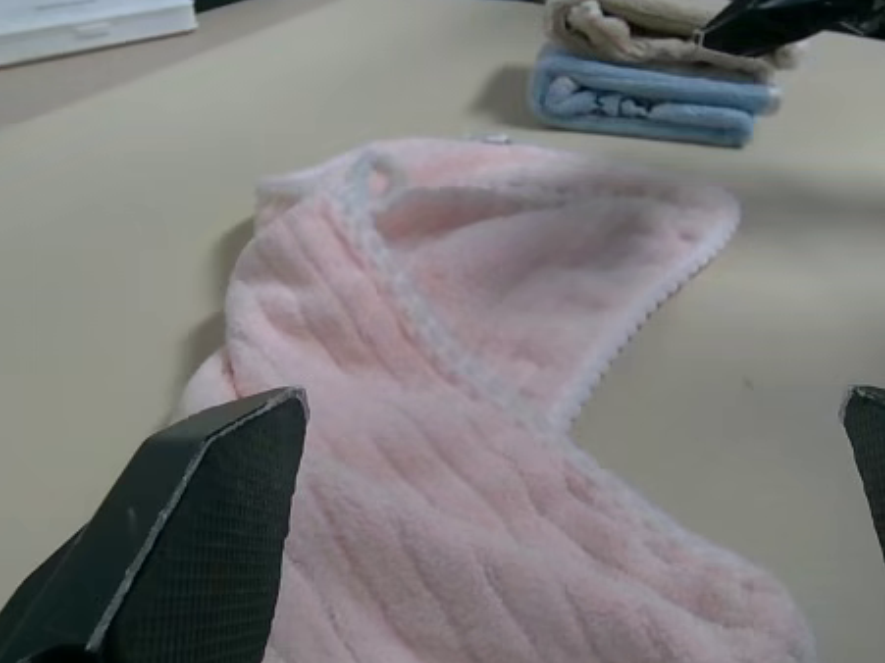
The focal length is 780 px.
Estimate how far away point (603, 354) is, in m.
0.288
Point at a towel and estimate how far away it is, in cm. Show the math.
Location: (577, 93)
Edge pixels: (530, 83), (754, 122)
Size in pixels = √((754 − 530)² + (122 − 83)²) = 227 px
Real size ≈ 14.4 cm
Distance from the camera = focal length × real size / size in pixels = 780 × 14.4 / 227 = 49.5 cm
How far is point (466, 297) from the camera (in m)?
0.310
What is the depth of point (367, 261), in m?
0.279
